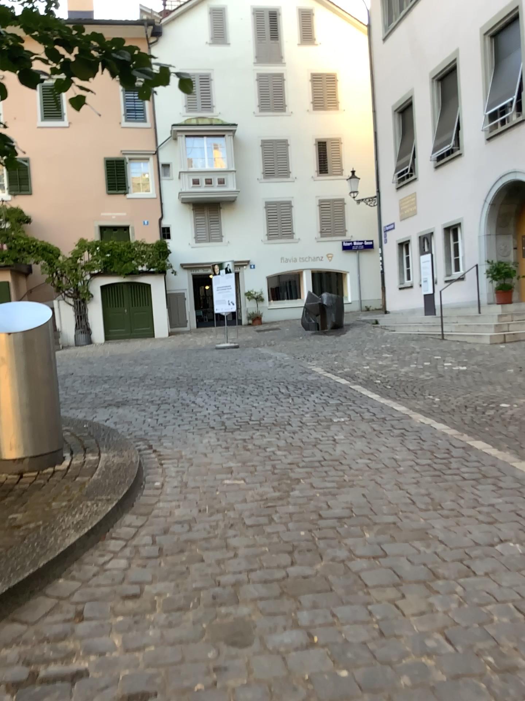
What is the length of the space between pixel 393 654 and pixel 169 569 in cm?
110

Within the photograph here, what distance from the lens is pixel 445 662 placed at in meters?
2.01

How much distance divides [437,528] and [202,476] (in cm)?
162

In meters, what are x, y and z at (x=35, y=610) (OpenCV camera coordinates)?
(-0.91, 1.07, 2.32)

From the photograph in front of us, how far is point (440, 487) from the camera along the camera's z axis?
12.4ft

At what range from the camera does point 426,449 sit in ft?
15.4

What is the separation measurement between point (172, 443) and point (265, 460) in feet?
2.88

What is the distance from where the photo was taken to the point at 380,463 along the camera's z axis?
170 inches

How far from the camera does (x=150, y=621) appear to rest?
2268mm

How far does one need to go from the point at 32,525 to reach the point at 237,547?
108cm

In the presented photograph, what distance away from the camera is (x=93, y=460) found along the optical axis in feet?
13.7

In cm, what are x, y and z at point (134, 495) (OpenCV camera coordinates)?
(-79, 94, 358)

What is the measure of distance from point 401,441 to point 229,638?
309 cm

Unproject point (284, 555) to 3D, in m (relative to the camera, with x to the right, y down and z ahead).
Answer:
(0.11, 1.04, 2.82)

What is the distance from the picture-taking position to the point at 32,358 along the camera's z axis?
403 cm

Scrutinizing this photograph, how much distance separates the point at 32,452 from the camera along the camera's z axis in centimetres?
401

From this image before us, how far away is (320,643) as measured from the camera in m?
2.12
